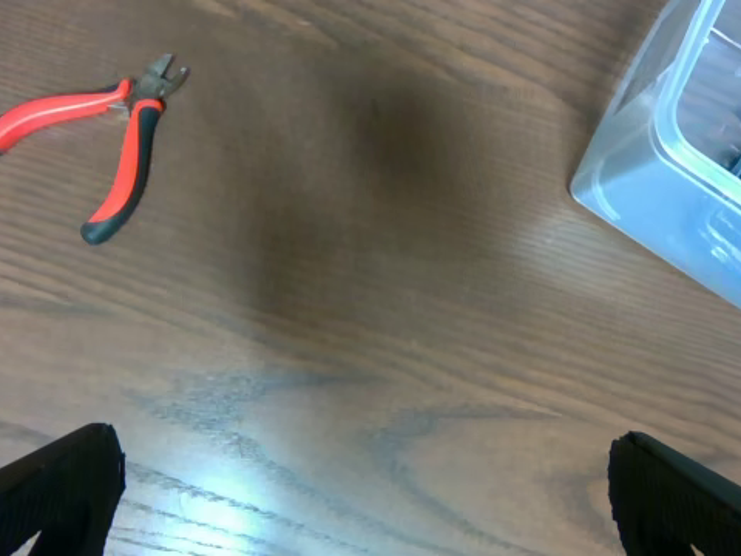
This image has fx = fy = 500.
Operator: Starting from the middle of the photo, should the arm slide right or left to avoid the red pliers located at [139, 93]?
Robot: Right
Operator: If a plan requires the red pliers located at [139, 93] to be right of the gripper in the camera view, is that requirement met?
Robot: No
